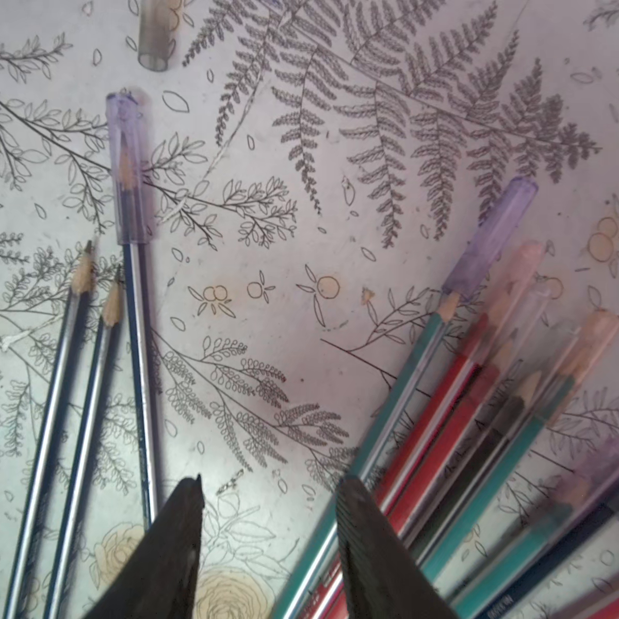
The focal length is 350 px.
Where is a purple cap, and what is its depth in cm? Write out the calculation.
Location: (491, 237)
Opposite edges: (456, 291), (528, 178)
Span in the image = √((528 − 456)² + (291 − 178)²) = 134 px
Physical span ≈ 4.9 cm
Depth = focal length × physical span / span in the image = 350 × 4.9 / 134 = 12.8 cm
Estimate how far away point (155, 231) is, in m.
0.128
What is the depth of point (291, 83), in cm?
12.7
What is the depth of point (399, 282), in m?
0.133
